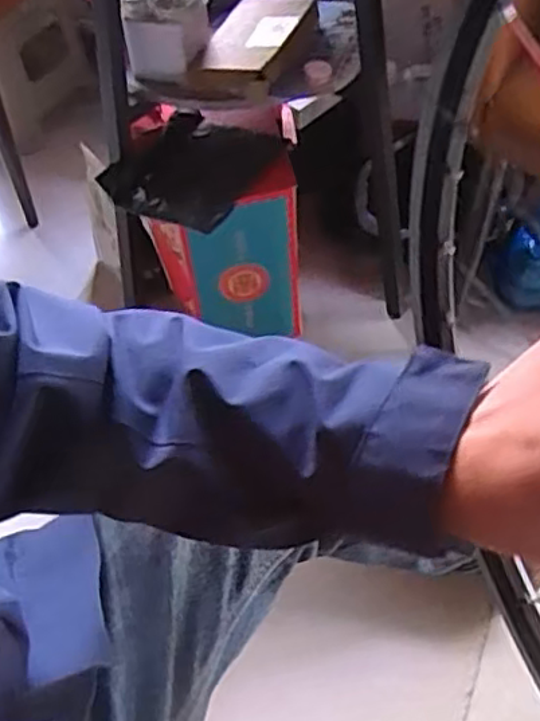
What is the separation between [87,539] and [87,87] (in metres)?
1.26

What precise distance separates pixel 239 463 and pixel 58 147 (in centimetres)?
146.7

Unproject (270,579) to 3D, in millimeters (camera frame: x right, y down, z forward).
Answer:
(0, 175, 632)

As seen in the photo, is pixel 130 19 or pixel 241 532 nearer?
pixel 241 532

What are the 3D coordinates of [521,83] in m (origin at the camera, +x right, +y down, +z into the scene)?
(0.284, -0.312, 0.880)

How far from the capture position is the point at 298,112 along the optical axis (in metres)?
1.28

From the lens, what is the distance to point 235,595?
602 millimetres

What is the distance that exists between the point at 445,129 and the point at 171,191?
0.70m

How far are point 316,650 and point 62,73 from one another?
4.048ft

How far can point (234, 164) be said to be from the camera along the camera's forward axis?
106.4 centimetres

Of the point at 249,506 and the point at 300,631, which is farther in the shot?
the point at 300,631

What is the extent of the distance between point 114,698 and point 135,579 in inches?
3.26

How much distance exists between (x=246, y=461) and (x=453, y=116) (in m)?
0.20

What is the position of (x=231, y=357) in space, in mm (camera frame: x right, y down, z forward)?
(-18, -1, 371)

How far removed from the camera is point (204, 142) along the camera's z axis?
1093 mm

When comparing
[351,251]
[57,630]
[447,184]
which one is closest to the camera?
[447,184]

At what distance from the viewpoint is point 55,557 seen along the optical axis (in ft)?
1.94

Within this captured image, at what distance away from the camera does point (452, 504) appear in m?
0.31

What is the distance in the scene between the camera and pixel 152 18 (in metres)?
0.95

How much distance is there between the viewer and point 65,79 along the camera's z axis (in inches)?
62.67

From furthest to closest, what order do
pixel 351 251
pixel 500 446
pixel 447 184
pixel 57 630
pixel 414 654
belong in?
1. pixel 351 251
2. pixel 414 654
3. pixel 57 630
4. pixel 447 184
5. pixel 500 446

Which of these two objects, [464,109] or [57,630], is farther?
[57,630]

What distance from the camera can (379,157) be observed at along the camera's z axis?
125.1 cm
